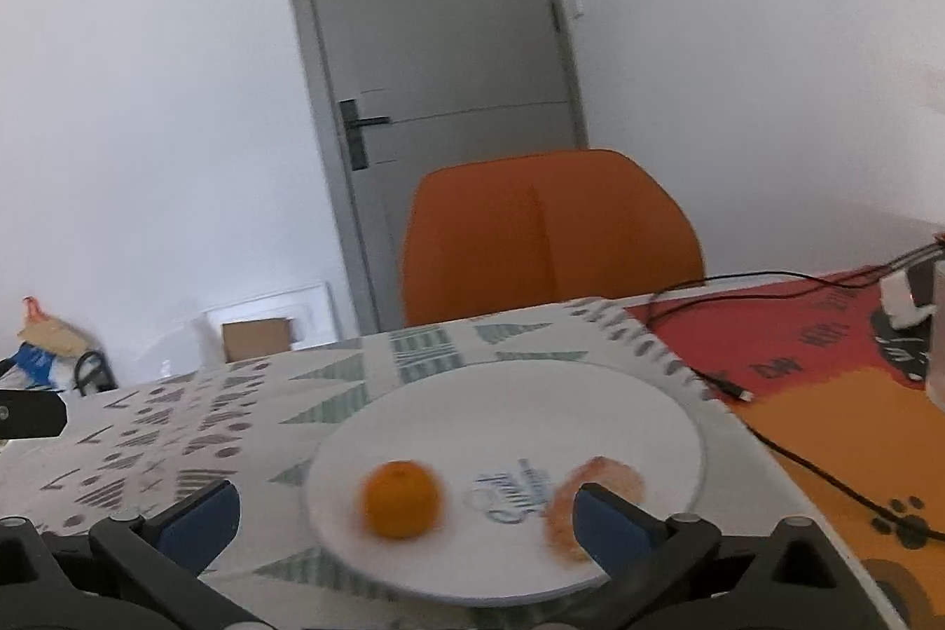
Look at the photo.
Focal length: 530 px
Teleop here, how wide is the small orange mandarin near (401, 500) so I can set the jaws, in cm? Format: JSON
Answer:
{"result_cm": 4.3}
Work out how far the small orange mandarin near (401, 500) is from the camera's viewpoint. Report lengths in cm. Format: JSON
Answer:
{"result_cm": 25.1}
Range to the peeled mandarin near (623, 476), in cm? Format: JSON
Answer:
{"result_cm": 24.6}
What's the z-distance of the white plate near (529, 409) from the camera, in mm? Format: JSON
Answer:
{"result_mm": 329}
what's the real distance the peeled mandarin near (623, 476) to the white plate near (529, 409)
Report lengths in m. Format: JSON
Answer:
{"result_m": 0.093}
